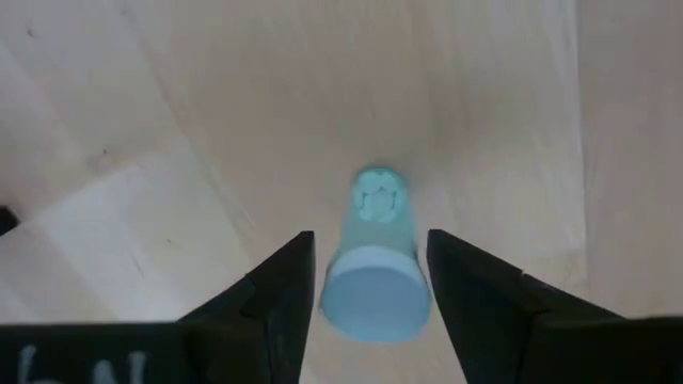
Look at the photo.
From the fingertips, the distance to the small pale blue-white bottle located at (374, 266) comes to 27 mm.
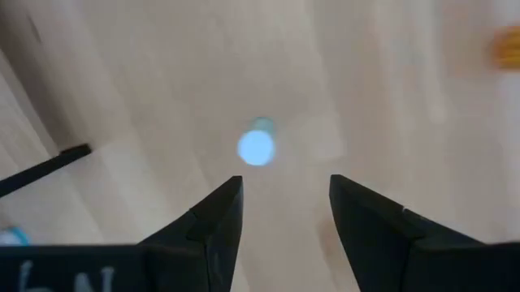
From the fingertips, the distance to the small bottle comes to 80 mm.
